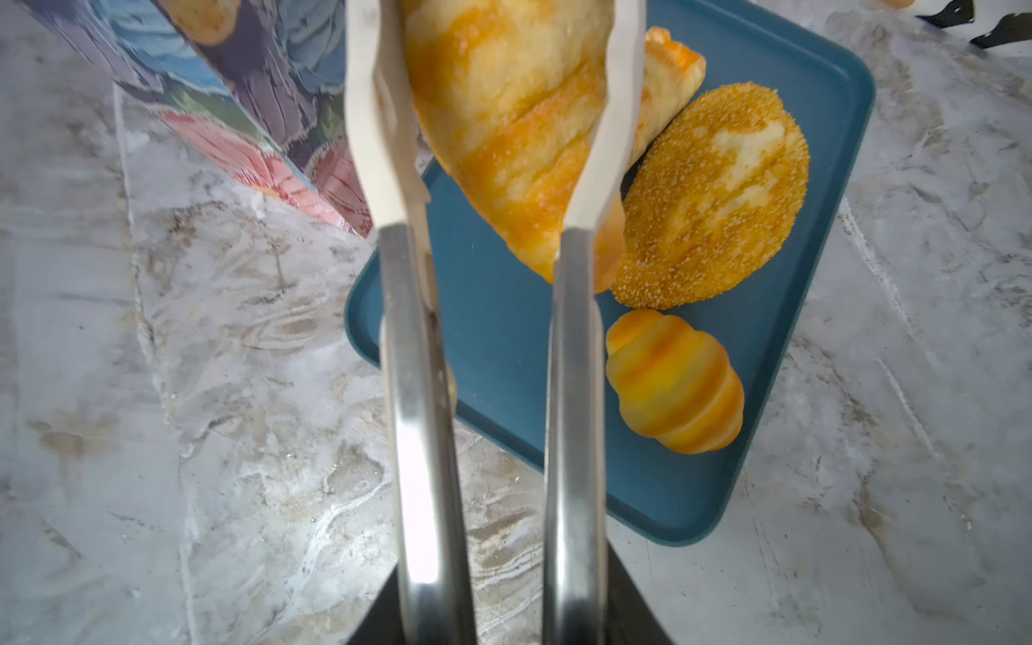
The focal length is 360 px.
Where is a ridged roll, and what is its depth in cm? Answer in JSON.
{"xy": [675, 380], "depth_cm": 19.6}
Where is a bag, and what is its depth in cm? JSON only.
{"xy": [267, 73], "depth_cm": 15.0}
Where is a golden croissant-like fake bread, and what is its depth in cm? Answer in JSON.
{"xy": [514, 111], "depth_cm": 9.8}
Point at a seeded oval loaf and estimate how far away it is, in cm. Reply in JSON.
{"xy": [721, 194], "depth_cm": 20.7}
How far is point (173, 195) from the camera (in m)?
0.270
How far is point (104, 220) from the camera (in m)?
0.265
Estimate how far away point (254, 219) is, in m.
0.267
